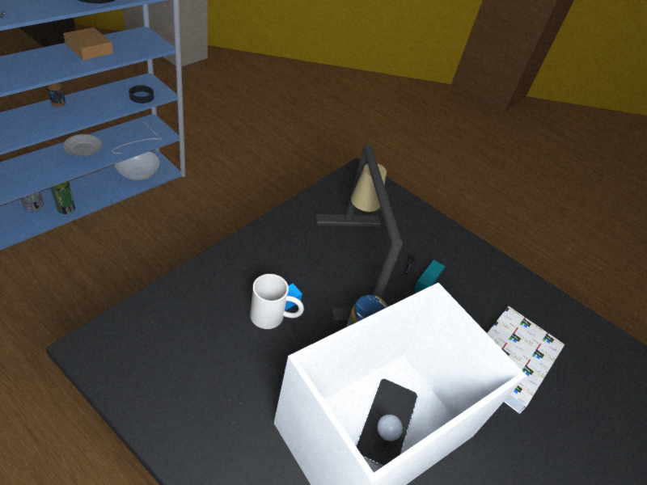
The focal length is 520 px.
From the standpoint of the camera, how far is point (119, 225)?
2125 millimetres

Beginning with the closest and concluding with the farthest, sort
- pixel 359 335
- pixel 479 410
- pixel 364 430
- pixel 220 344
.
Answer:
pixel 479 410 → pixel 359 335 → pixel 364 430 → pixel 220 344

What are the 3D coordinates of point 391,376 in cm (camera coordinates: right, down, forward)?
(13.1, 25.6, 99.1)

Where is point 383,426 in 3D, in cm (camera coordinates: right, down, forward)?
(10.1, 31.0, 87.2)

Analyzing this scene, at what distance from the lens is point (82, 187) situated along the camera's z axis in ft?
7.305

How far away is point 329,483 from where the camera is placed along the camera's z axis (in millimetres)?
761

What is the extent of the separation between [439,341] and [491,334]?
0.675 feet

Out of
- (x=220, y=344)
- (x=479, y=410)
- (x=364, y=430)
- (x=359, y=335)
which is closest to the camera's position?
(x=479, y=410)

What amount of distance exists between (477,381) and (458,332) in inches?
3.42

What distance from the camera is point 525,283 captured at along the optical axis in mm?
1227

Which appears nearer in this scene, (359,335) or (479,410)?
(479,410)

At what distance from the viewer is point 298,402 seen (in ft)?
2.505

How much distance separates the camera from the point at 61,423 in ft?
5.089

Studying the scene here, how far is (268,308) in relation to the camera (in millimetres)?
973

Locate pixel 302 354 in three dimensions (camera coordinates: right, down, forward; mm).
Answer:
(-31, 160, 742)

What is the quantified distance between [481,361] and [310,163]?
6.224 ft

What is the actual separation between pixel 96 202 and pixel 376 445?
5.715 ft

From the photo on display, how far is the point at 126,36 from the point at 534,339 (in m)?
1.778

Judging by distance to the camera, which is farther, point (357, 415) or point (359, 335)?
point (357, 415)

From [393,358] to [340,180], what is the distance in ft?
1.795

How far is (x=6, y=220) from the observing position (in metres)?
2.035

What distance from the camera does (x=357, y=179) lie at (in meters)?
1.165
